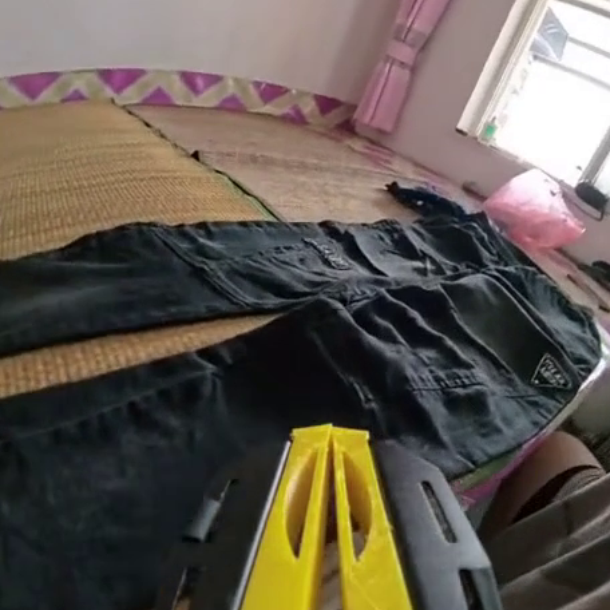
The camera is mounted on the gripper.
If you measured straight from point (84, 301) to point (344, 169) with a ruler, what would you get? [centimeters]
134.4

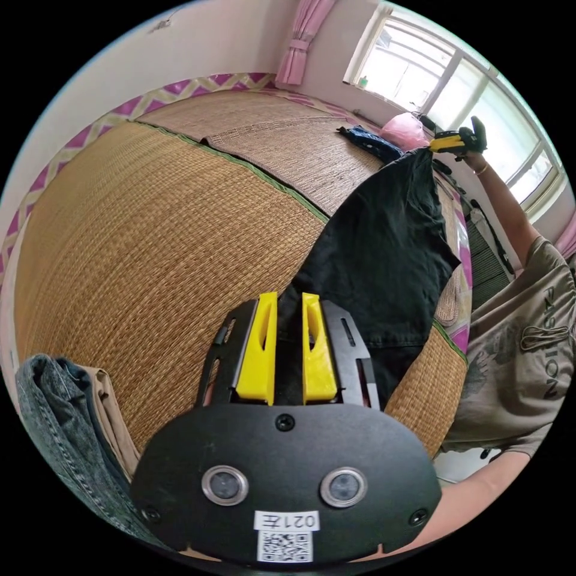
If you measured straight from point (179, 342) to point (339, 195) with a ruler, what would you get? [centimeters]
50.6

